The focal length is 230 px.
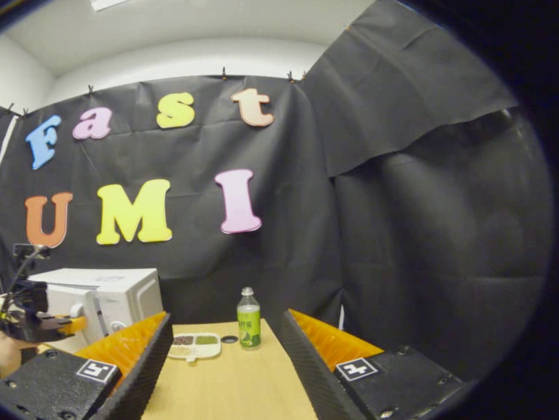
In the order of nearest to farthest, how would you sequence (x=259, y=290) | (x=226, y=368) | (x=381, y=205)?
(x=226, y=368) < (x=381, y=205) < (x=259, y=290)

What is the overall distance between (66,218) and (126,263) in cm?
40.3

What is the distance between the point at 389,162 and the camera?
26.79 inches

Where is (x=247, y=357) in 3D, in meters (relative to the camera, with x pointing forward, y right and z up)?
(0.454, -0.055, -0.433)

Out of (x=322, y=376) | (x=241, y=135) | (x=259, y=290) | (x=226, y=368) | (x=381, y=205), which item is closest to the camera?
(x=322, y=376)

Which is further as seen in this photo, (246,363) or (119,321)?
(246,363)

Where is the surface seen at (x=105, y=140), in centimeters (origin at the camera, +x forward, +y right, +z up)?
(77.7, -80.5, 42.0)

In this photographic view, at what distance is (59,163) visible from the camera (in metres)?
0.660

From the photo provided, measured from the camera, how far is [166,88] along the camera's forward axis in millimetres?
935

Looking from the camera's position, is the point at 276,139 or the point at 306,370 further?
the point at 276,139

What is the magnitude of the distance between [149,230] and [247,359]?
26.72 inches

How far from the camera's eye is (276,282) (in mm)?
865

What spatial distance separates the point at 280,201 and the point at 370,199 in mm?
375

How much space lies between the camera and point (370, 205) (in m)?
0.785

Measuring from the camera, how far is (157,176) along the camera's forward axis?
84.2 cm

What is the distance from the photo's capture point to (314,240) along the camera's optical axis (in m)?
0.914

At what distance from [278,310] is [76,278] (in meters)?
0.778

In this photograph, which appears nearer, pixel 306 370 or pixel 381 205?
pixel 306 370

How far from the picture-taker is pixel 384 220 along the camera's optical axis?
0.721 metres

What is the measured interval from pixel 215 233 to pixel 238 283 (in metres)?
0.249

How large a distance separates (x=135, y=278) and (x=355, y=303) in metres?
0.824

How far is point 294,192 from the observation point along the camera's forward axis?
3.127 ft

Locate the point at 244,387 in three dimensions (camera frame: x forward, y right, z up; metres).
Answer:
(0.321, -0.040, -0.421)
